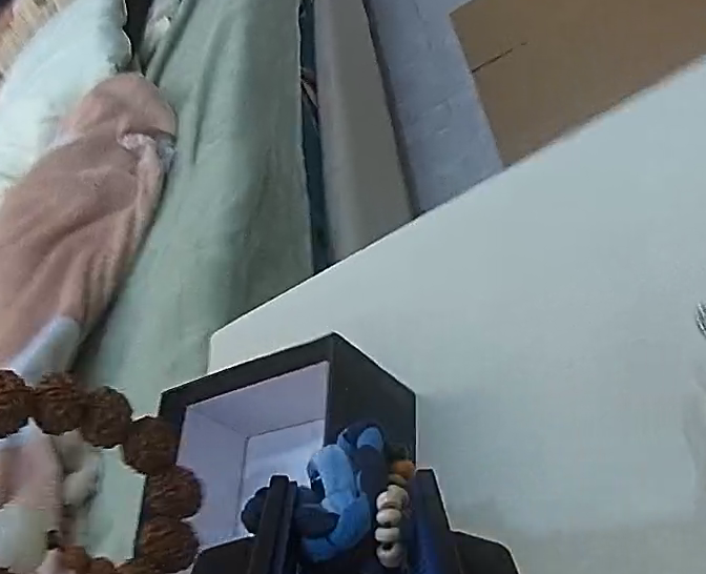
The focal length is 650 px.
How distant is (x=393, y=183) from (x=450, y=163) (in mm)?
217

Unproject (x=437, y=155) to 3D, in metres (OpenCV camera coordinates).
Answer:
(0.145, -0.227, 1.091)

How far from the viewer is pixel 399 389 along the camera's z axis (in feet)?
0.869

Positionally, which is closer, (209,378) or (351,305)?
(209,378)

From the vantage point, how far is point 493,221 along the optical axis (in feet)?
0.995

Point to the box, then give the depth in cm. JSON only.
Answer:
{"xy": [365, 393], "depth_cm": 24.1}

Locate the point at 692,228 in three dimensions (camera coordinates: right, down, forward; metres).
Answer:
(0.135, -0.025, 0.232)

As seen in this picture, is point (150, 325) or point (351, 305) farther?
point (150, 325)

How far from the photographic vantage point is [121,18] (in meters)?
0.836

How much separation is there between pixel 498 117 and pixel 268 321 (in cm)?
79.4

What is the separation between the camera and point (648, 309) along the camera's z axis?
23.0cm

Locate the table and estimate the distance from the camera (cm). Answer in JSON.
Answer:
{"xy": [608, 192], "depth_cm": 26.8}

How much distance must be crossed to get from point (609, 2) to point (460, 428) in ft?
3.365

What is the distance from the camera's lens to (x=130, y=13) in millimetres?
876

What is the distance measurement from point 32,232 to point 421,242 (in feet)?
1.350

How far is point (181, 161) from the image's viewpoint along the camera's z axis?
23.59 inches

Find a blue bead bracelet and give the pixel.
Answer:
(346, 551)

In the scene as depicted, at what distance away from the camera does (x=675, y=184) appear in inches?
9.73

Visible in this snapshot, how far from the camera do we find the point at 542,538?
210 millimetres

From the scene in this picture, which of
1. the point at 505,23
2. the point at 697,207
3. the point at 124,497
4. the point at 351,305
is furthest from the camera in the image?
the point at 505,23
